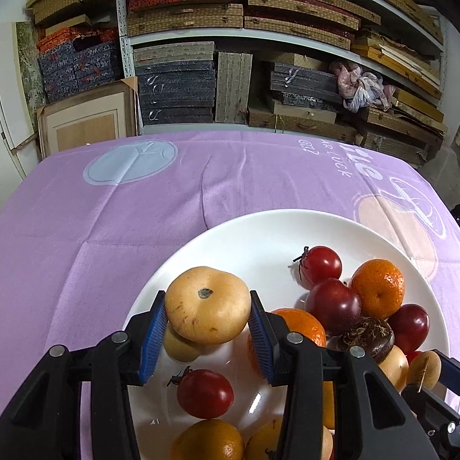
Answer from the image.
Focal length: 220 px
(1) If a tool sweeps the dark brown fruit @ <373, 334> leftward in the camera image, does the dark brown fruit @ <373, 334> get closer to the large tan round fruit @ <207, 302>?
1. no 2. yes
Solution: 2
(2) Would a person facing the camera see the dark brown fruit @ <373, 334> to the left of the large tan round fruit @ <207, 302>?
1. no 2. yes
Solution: 2
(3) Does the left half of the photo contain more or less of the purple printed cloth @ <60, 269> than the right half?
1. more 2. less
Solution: 1
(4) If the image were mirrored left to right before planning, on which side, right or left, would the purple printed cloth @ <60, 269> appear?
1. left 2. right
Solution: 2
